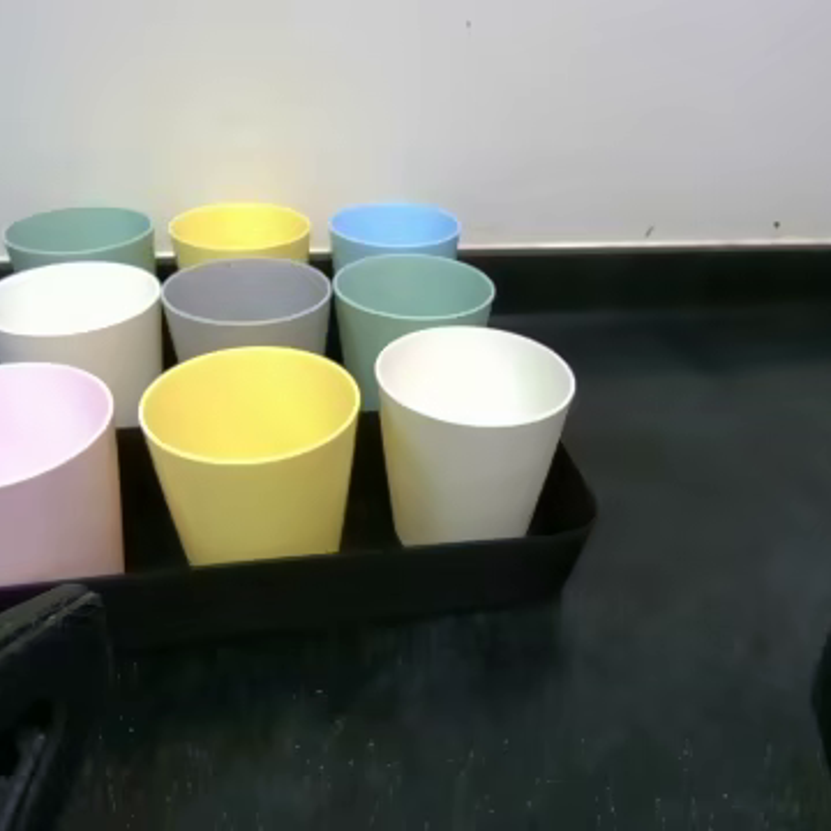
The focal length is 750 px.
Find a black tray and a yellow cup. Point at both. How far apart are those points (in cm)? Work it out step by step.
Black tray: at (375, 580), depth ≈ 26.6 cm
Yellow cup: at (245, 407), depth ≈ 28.9 cm
Offset across the image ≈ 8.0 cm
Depth offset = 28.9 − 26.6 = 2.3 cm
Straight-line distance = √(offset across the image² + depth offset²) = √(8.0² + 2.3²) = 8.3 cm
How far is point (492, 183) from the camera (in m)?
0.489
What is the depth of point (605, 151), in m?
0.495
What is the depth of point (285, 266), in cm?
36.9
